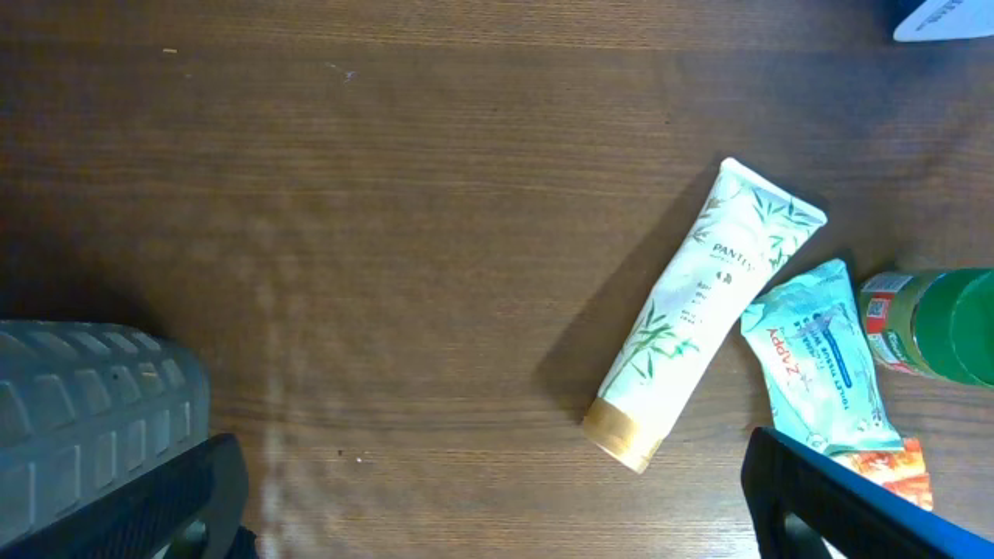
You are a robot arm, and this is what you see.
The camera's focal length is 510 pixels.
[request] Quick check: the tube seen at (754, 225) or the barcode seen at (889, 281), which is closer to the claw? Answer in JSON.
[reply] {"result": "tube"}
